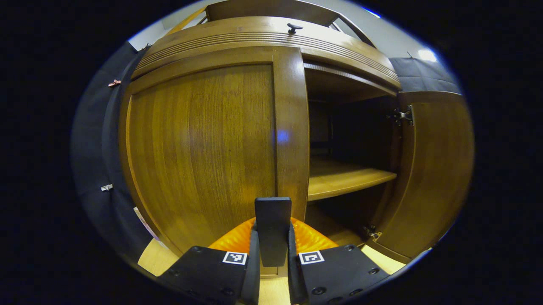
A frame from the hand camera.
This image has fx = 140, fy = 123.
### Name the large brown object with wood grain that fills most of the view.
It is a wooden cabinet.

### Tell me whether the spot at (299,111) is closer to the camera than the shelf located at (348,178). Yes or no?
Yes.

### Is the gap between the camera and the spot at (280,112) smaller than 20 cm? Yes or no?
Yes.

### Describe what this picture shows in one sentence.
A gripper with black and orange parts is in front of a brown wooden cabinet whose right door is open, showing a shelf inside.

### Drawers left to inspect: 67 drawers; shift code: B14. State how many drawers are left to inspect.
There are 67 drawers left to inspect.

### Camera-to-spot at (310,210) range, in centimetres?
55.4

